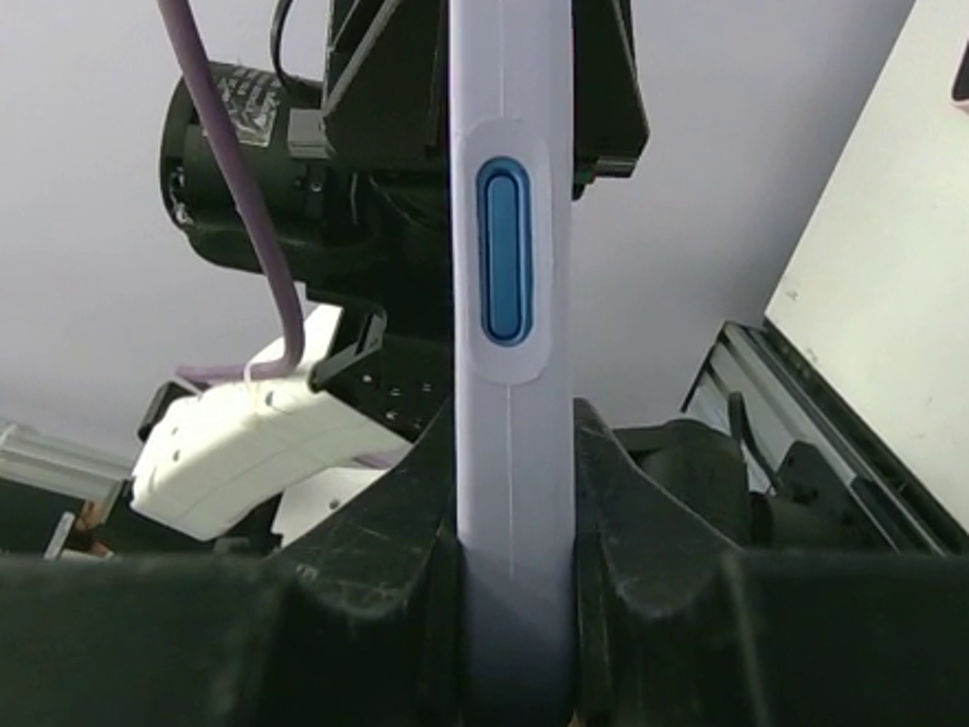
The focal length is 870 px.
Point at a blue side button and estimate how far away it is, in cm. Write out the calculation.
Location: (504, 183)
Endpoints: (502, 159), (509, 345)
Apparent span = sqrt((509 - 502)^2 + (345 - 159)^2) = 186 px
Physical span: about 1.9 cm
Distance from the camera = focal length * physical span / apparent span = 870 * 1.9 / 186 = 8.9 cm
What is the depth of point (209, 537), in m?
0.466
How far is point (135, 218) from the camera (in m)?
0.655
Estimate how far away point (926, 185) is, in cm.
53.5
